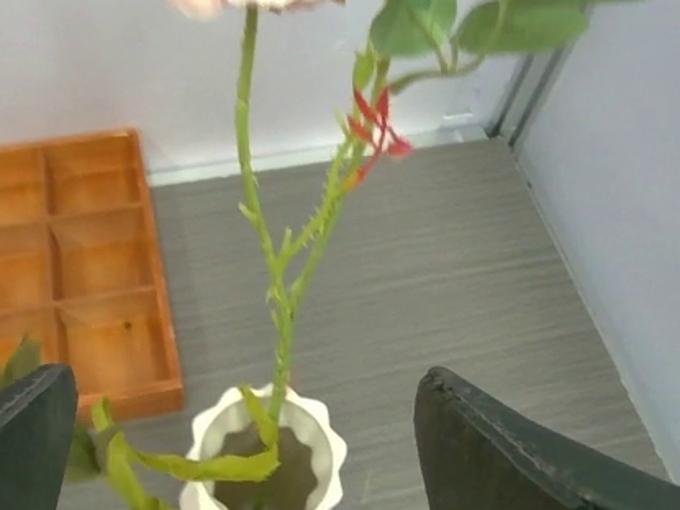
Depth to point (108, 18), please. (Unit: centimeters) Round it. Roughly 54 cm from the viewpoint.
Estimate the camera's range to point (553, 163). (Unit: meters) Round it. Approximately 0.72 m.
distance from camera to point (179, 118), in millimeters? I'd say 647 mm.
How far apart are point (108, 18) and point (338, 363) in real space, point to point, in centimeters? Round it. Roughly 33 cm in a straight line.
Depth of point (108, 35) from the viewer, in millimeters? Its depth is about 551 mm.
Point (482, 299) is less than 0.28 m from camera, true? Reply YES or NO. NO
